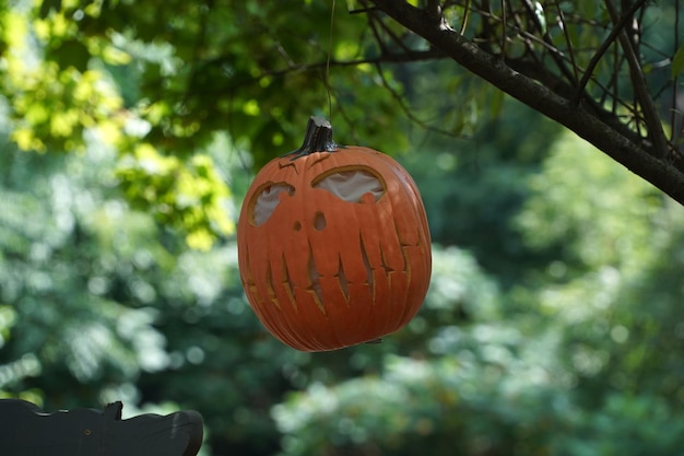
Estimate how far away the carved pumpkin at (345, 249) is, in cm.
303.3
